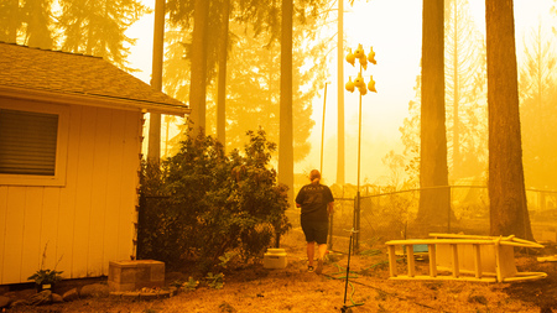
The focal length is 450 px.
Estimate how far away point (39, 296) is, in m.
6.861
